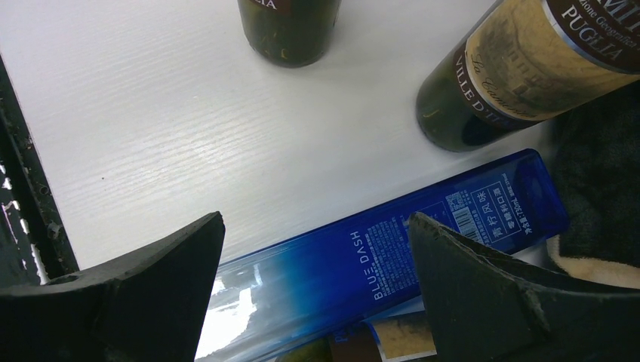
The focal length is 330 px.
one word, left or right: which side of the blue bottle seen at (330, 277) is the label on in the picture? right
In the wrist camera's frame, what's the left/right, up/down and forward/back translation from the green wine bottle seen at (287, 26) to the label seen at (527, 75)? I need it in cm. right 12.1 cm, then down 5.1 cm, then back 5.8 cm
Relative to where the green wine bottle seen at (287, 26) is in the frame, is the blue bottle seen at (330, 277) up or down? down
